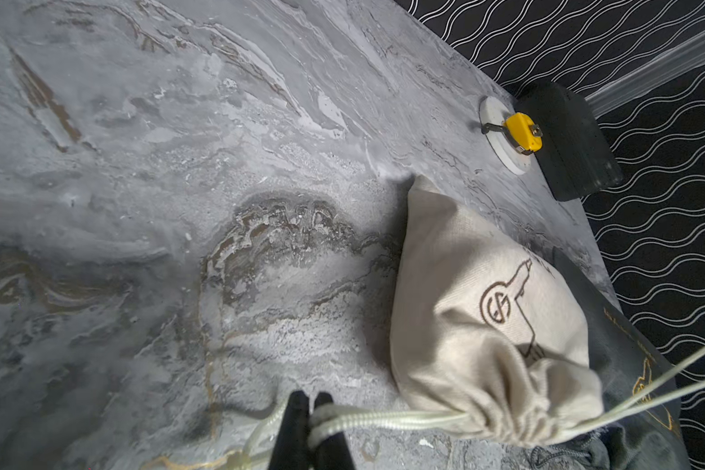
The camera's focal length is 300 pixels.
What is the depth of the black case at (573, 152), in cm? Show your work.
Physical size ≈ 19.4 cm
Opposite edges: (542, 82), (591, 192)
Size in pixels = √((591 - 542)² + (192 - 82)²) = 120 px
Distance = focal length × physical size / size in pixels = 300 × 19.4 / 120 = 48.5 cm
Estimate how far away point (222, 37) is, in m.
0.21
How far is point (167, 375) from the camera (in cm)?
13.6
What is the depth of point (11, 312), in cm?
11.4
